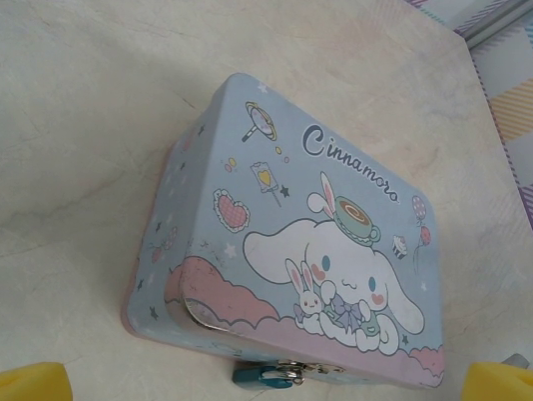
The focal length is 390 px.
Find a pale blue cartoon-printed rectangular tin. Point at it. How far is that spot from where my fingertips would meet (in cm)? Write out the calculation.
Where the fingertips would meet: pixel (266, 383), depth ≈ 9.3 cm
Pale blue cartoon-printed rectangular tin: pixel (286, 249), depth ≈ 18.0 cm
Forward = object depth − fingertip depth = 18.0 − 9.3 = 8.7 cm
Right of the fingertips ≈ 1.0 cm
Down from the fingertips ≈ -2.9 cm
Distance = √(forward² + right² + down²) = √(8.7² + 1.0² + (-2.9)²) = 9.2 cm
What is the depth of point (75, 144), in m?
0.21
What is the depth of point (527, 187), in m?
0.68
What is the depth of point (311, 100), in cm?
35.5
